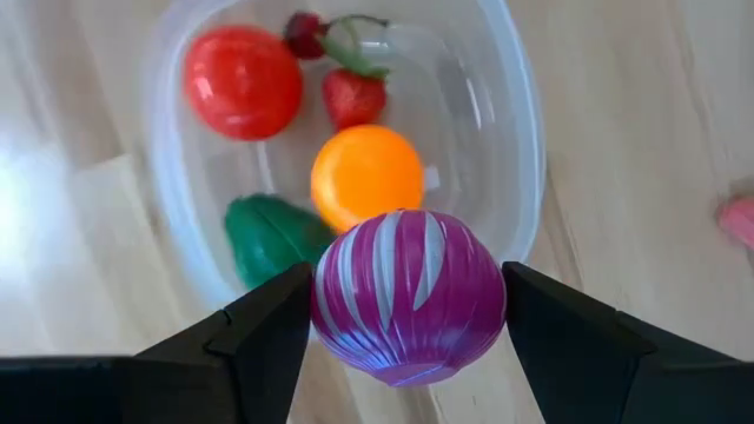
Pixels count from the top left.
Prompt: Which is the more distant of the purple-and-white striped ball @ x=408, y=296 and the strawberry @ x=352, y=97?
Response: Comparing the purple-and-white striped ball @ x=408, y=296 with the strawberry @ x=352, y=97, the object at greater depth is the strawberry.

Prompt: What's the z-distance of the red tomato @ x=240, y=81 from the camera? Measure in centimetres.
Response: The range from the camera to the red tomato @ x=240, y=81 is 17.2 centimetres.

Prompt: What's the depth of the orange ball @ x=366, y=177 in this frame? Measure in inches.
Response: Measured from the camera, the orange ball @ x=366, y=177 is 6.6 inches away.

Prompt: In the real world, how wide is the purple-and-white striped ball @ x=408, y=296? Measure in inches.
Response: Side to side, the width of the purple-and-white striped ball @ x=408, y=296 is about 1.8 inches.

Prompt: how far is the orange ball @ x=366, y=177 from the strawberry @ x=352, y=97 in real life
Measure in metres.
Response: In the real scene, the strawberry @ x=352, y=97 and the orange ball @ x=366, y=177 are separated by 0.047 metres, point to point.

